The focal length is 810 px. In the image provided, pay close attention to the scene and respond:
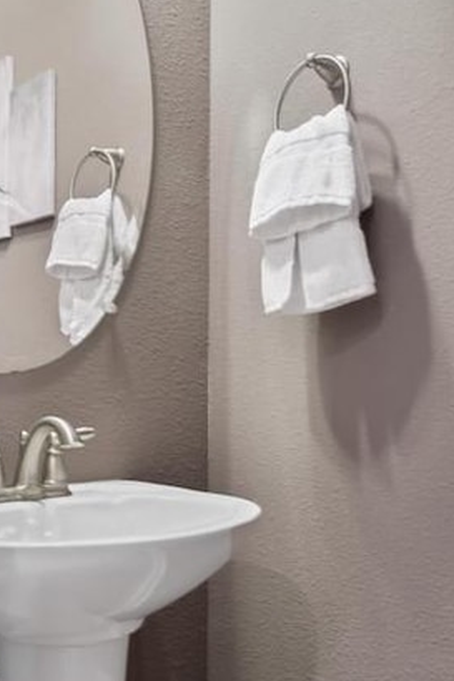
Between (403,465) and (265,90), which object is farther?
(265,90)

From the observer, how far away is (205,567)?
3.36 feet

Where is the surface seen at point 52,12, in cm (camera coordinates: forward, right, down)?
(140, -29, -54)

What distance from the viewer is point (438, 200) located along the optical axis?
4.03 feet

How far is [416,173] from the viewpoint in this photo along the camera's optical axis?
49.7 inches

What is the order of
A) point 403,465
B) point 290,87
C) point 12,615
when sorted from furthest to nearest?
point 290,87 > point 403,465 > point 12,615

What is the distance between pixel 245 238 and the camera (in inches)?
60.3

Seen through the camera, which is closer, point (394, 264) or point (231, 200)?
point (394, 264)

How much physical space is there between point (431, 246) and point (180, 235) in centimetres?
52

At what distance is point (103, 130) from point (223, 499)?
687 mm

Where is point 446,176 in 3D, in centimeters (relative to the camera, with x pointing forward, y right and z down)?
(122, 32, -24)

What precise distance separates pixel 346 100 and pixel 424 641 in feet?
2.80

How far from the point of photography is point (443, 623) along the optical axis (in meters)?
1.17

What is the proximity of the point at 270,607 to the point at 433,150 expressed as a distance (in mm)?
825

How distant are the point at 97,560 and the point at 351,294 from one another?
22.6 inches

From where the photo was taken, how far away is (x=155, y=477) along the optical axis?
1.48 meters

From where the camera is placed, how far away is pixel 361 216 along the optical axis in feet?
4.35

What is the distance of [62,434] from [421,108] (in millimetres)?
734

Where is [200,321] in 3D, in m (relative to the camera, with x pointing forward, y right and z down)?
(1.58, -0.05, -0.03)

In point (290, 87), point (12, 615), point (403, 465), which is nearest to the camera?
point (12, 615)

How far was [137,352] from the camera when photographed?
58.0 inches

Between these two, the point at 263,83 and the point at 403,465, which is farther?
the point at 263,83

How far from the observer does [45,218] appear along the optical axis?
4.48 ft
